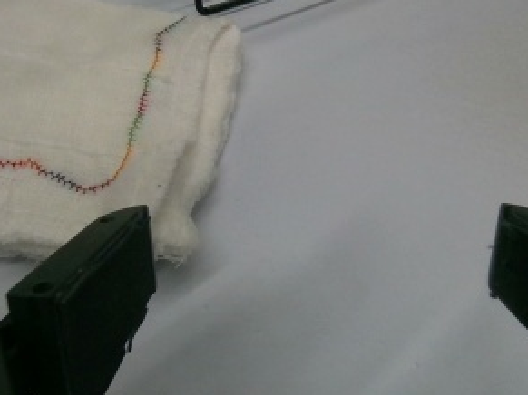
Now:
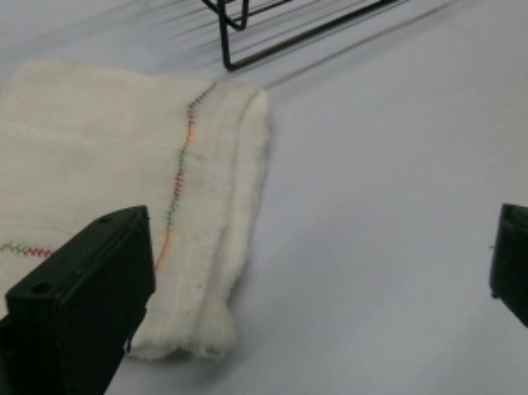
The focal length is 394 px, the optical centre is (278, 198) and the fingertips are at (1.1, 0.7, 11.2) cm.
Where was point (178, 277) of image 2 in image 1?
[137, 180]
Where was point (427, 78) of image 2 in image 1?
[401, 32]
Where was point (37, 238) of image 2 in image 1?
out of view
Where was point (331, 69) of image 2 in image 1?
[304, 19]
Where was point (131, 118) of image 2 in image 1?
[94, 42]
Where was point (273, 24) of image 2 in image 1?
out of view
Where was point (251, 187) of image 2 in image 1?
[220, 113]
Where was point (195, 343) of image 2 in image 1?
[153, 240]
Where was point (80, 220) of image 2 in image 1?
[32, 129]
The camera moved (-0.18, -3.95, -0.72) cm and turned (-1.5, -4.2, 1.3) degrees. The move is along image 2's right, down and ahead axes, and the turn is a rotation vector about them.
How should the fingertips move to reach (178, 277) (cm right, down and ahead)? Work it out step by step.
In image 1: (137, 180)
Lens distortion: small
With the camera's turn undone = (137, 180) rotated by (1.5, 4.2, -1.3) degrees = (168, 173)
Shift in y = 173 - 277 = -104 px
Pixels from centre = 173 - 198 = -25 px
Depth = (focal length * move down - pixels from centre * move ahead) / shift = (394 * (-3.95) - (-25) * (-0.72)) / (-104) = (-1556.3 - 18) / (-104) = -1574.3 / (-104) = 15.1 cm
Right of the camera = (x - centre x) * depth / focal length = (178 - 278) * 15.1 / 394 = -3.8 cm
Down from the camera = (y - centre y) * depth / focal length = (277 - 198) * 15.1 / 394 = 3.0 cm
From the fingertips = (right, down, depth) - fingertips = (-3.8, 3.0, 15.1) - (1.1, 0.7, 11.2) = (-4.9, 2.3, 3.9) cm
Between the fingers? no
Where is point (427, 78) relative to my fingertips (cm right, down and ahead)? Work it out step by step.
In image 1: (401, 32)
Lens distortion: small
With the camera's turn undone = (401, 32) rotated by (1.5, 4.2, -1.3) degrees = (431, 12)
Shift in y = 12 - 78 = -66 px
Pixels from centre = 12 - 198 = -186 px
Depth = (focal length * move down - pixels from centre * move ahead) / shift = (394 * (-3.95) - (-186) * (-0.72)) / (-66) = (-1556.3 - 133.92) / (-66) = -1690.22 / (-66) = 25.6 cm
Right of the camera = (x - centre x) * depth / focal length = (427 - 278) * 25.6 / 394 = 9.7 cm
Down from the camera = (y - centre y) * depth / focal length = (78 - 198) * 25.6 / 394 = -7.8 cm
From the fingertips = (right, down, depth) - fingertips = (9.7, -7.8, 25.6) - (1.1, 0.7, 11.2) = (8.6, -8.5, 14.4) cm
Between the fingers? no
